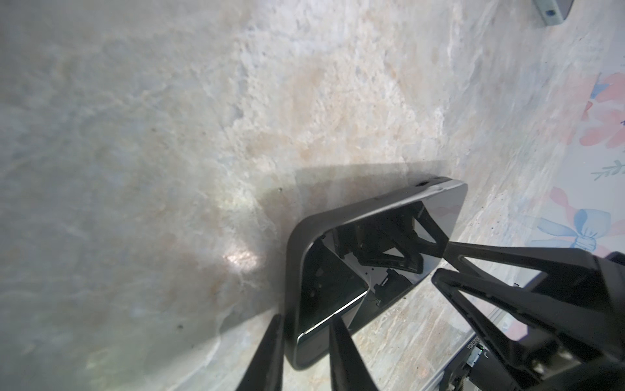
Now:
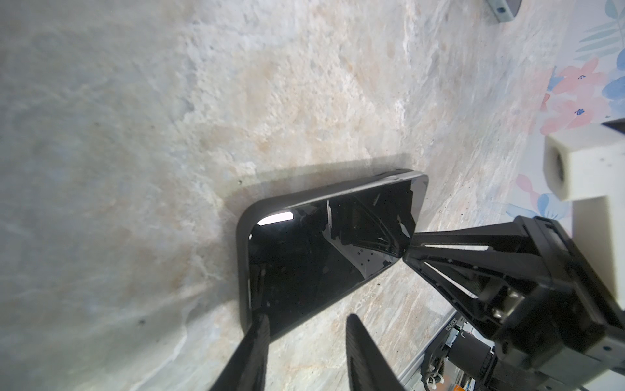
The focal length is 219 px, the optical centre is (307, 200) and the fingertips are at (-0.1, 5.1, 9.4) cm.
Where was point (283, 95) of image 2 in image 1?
[327, 102]
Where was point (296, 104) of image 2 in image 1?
[339, 112]
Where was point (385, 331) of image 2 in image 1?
[407, 347]
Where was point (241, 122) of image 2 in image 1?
[286, 129]
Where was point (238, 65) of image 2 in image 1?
[287, 72]
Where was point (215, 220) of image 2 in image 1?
[255, 227]
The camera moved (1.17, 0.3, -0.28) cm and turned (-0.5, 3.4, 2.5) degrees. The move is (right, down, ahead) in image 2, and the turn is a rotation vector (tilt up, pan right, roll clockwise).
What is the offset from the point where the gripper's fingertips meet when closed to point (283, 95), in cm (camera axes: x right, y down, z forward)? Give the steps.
In image 1: (327, 102)
Lens distortion: small
With the camera's turn undone = (327, 102) rotated by (0.5, -3.4, -2.5) degrees = (310, 100)
Disparity in x = 310 - 283 = 27 px
Pixels from centre = 310 - 307 = 3 px
Depth = (focal length * move right - pixels from centre * move ahead) / disparity = (219 * 1.17 - 3 * (-0.28)) / 27 = (256.23 - (-0.84)) / 27 = 257.07 / 27 = 9.5 cm
Right of the camera: about -1.0 cm
Down from the camera: about -4.3 cm
Offset = (right, down, depth) - fingertips = (-1.0, -4.3, 9.5) - (-0.1, 5.1, 9.4) = (-0.9, -9.4, 0.1) cm
Between the fingers? no
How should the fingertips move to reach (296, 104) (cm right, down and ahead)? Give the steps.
In image 1: (339, 112)
Lens distortion: small
With the camera's turn undone = (339, 112) rotated by (0.5, -3.4, -2.5) degrees = (322, 109)
Disparity in x = 322 - 296 = 26 px
Pixels from centre = 322 - 307 = 15 px
Depth = (focal length * move right - pixels from centre * move ahead) / disparity = (219 * 1.17 - 15 * (-0.28)) / 26 = (256.23 - (-4.2)) / 26 = 260.43 / 26 = 10.0 cm
Right of the camera: about -0.5 cm
Down from the camera: about -4.1 cm
Offset = (right, down, depth) - fingertips = (-0.5, -4.1, 10.0) - (-0.1, 5.1, 9.4) = (-0.4, -9.2, 0.6) cm
Between the fingers? no
